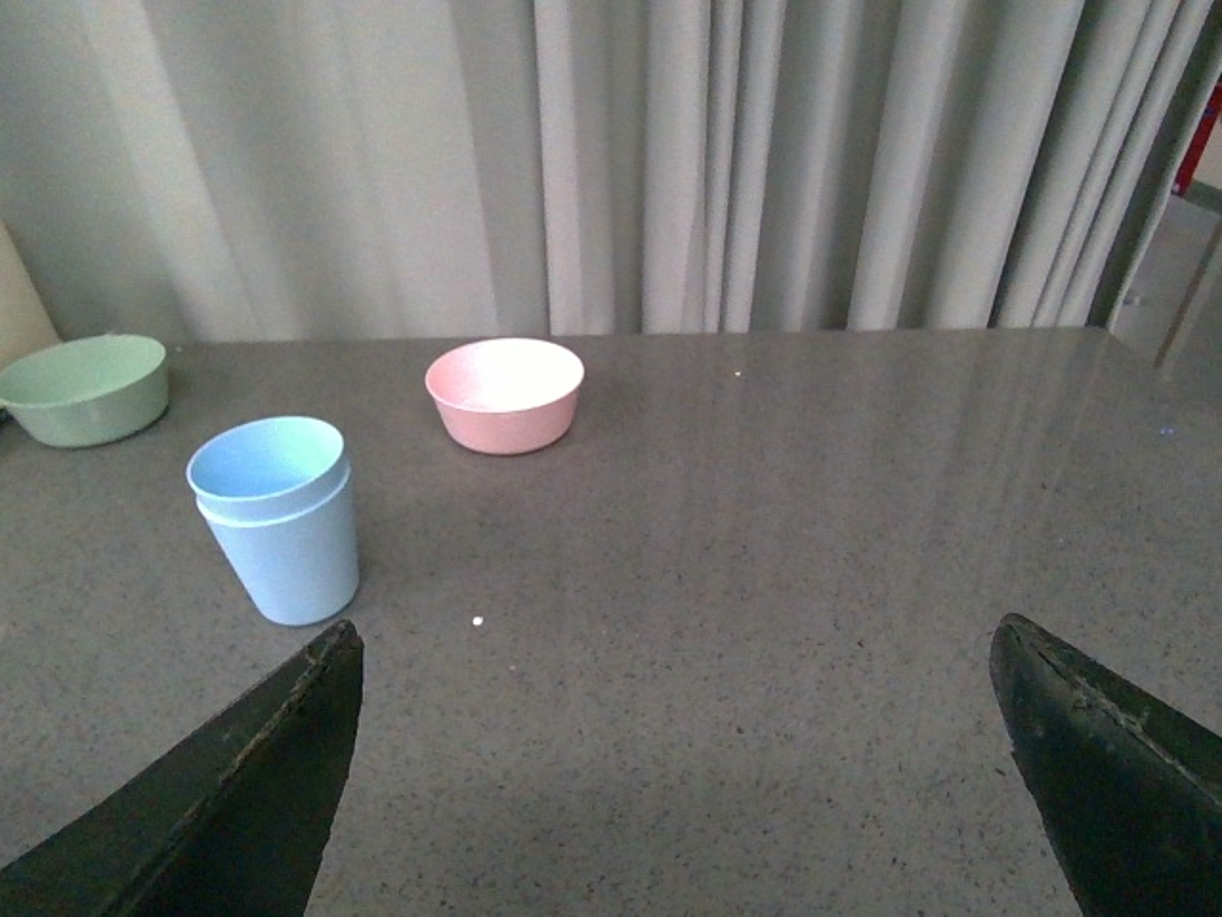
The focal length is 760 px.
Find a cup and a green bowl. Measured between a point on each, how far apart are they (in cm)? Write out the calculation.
Cup: pixel (298, 545), depth ~ 38.6 cm
Green bowl: pixel (52, 392), depth ~ 61.0 cm
Difference in the image plane ~ 31.0 cm
Depth difference = 61.0 - 38.6 = 22.4 cm
Straight-line distance = sqrt(difference in the image plane**2 + depth difference**2) = sqrt(31.0**2 + 22.4**2) = 38.2 cm
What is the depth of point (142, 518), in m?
0.502
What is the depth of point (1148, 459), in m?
0.563
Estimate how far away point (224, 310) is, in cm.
71.9
